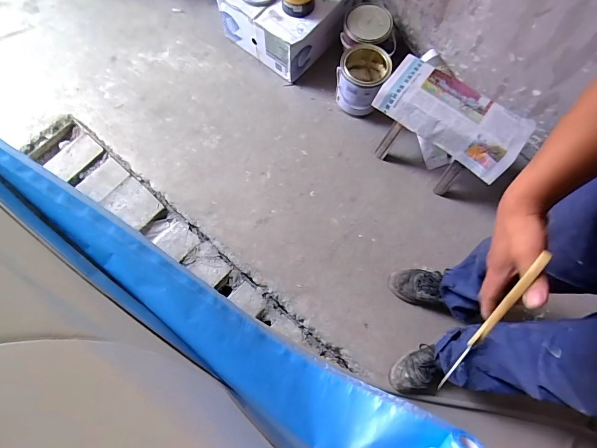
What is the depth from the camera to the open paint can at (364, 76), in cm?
104.6
